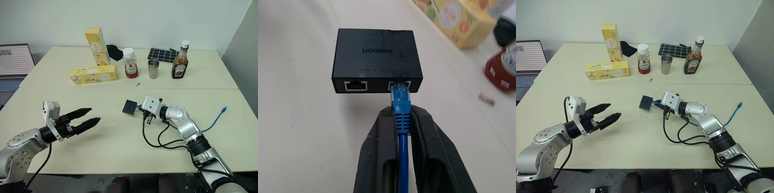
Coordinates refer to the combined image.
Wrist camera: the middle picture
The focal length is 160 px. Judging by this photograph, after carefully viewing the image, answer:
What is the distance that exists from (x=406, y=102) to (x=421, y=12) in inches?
12.39

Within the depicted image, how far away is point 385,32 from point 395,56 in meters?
0.02

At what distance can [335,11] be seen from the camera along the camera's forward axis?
0.740 feet

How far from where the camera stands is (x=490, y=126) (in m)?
0.20

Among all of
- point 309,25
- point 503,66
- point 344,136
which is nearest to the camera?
point 344,136

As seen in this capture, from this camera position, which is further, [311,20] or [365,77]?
[311,20]

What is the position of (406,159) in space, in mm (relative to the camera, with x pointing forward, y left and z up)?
(83, -11, -34)

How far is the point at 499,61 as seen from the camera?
0.25m

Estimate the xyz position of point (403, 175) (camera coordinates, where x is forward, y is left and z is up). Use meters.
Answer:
(0.080, -0.009, -0.040)

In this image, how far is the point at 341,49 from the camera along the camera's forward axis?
10.4 cm

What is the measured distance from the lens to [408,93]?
0.329 ft

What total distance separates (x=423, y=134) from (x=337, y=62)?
0.07m

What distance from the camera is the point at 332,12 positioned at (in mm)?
222

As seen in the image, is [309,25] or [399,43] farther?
[309,25]

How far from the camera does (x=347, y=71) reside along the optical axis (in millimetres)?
96

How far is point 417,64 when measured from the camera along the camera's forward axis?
10.6 centimetres

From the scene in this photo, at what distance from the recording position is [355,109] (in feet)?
0.48

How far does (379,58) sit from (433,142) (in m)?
0.06

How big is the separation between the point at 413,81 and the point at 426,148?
0.168ft

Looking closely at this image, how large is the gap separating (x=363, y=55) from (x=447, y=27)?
10.30 inches

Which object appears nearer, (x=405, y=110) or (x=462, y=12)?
(x=405, y=110)

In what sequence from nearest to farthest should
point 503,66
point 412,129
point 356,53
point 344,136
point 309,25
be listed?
1. point 412,129
2. point 356,53
3. point 344,136
4. point 309,25
5. point 503,66

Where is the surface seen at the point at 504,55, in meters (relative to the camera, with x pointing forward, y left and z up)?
(0.247, -0.188, 0.064)
